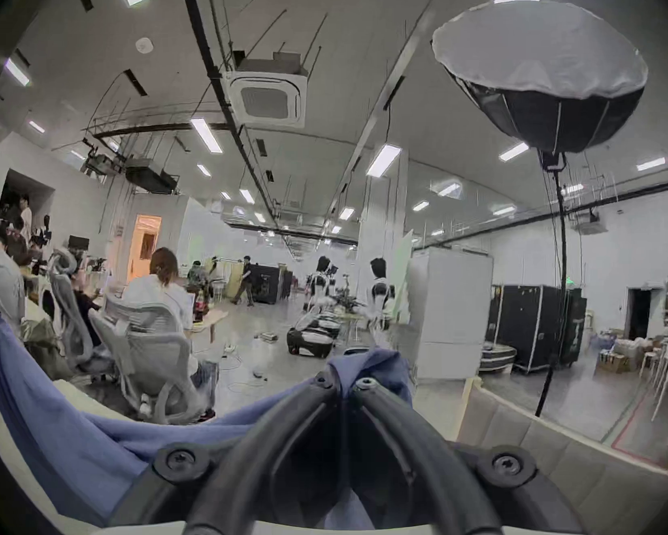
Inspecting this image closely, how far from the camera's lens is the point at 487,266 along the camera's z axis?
2.629m

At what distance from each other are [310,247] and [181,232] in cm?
417.0

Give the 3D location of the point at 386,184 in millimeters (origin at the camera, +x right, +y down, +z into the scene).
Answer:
(1393, -2221, 5802)

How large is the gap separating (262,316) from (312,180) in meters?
4.778

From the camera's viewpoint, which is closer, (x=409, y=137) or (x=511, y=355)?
(x=511, y=355)

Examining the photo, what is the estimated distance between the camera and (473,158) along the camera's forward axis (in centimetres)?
515.3

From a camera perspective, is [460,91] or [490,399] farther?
[460,91]

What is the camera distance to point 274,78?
193.1 centimetres

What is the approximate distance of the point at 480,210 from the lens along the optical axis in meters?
6.908

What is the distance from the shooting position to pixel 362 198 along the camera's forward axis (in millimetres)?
6784

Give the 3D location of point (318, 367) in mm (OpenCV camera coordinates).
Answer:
(-218, 1345, 2928)

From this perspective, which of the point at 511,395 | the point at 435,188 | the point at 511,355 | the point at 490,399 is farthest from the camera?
the point at 435,188

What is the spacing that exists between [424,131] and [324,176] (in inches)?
141.73

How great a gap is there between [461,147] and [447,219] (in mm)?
2726

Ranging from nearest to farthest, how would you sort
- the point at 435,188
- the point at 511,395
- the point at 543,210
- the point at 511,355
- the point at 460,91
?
the point at 511,395 < the point at 511,355 < the point at 460,91 < the point at 543,210 < the point at 435,188

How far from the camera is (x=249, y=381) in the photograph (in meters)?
2.186

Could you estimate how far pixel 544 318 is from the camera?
8.297ft

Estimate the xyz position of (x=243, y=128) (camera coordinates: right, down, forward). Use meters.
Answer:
(-1.822, -2.710, 3.788)

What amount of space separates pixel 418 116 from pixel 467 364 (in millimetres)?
4963

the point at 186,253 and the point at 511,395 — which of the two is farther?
the point at 186,253

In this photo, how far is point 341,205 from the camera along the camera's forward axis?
7276mm

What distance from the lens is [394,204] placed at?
5772 mm

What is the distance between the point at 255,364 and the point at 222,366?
1.479ft
